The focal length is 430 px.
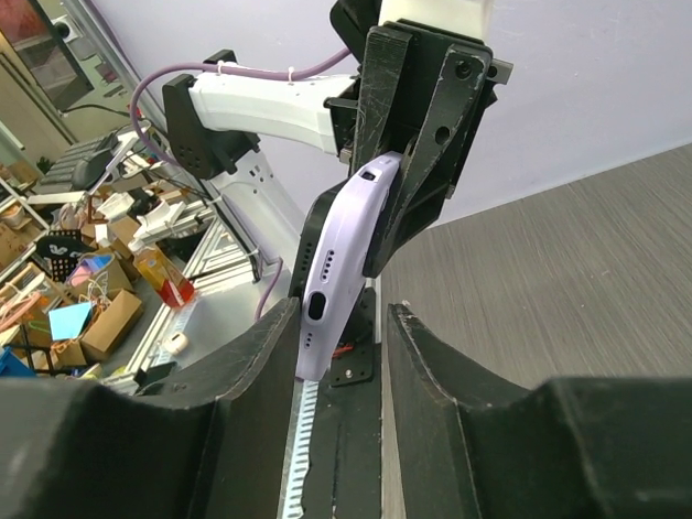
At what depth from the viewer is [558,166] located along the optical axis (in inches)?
32.65

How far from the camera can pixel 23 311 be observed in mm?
2639

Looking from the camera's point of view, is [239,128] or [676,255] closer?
[239,128]

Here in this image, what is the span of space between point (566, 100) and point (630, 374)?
0.502m

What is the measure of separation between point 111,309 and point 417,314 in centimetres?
260.4

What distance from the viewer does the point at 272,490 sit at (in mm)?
102

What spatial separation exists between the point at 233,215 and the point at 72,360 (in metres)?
2.288

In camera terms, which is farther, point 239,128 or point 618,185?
point 618,185

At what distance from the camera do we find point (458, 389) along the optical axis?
0.074 meters

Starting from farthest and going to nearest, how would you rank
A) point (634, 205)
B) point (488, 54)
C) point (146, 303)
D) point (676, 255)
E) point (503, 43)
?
1. point (146, 303)
2. point (503, 43)
3. point (634, 205)
4. point (676, 255)
5. point (488, 54)

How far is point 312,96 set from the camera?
15.11 inches

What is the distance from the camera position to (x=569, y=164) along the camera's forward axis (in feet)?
2.710

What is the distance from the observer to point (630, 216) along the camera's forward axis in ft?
2.133

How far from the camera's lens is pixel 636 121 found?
76.5 cm

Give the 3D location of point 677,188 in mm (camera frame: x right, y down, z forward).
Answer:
(510, -109, 653)

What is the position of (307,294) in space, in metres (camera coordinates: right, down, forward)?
(-0.013, 0.012, 0.148)

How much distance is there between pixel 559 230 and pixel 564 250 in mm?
51

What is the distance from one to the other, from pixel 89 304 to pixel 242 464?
10.317 feet

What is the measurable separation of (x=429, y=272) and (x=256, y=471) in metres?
0.687

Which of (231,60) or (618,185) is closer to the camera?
(231,60)

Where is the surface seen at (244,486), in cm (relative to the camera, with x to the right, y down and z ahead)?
(-1.8, 3.9, 7.4)

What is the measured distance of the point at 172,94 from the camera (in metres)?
0.443

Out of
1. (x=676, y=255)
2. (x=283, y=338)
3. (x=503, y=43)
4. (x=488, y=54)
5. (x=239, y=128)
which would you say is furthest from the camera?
(x=503, y=43)
